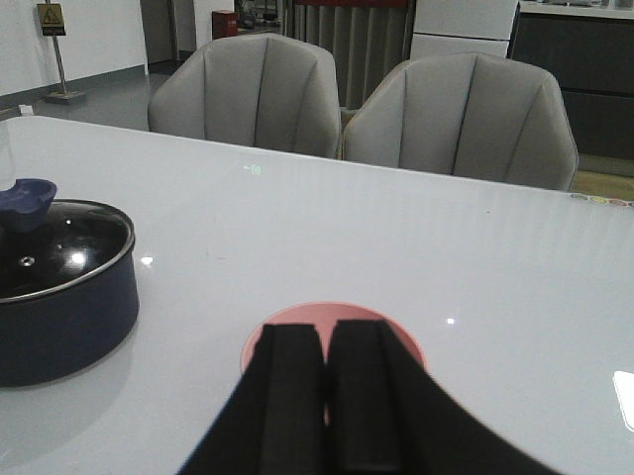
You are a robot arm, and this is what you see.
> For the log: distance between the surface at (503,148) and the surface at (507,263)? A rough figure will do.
54 centimetres.
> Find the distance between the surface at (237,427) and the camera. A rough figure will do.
8 centimetres.
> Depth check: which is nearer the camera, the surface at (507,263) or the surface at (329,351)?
The surface at (329,351).
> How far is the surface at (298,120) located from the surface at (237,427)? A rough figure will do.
113 centimetres.
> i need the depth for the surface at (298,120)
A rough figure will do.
117 centimetres.
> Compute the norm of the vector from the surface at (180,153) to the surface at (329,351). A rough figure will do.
86 centimetres.
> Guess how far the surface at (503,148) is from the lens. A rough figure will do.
107 centimetres.
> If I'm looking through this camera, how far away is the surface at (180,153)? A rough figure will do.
91 centimetres.
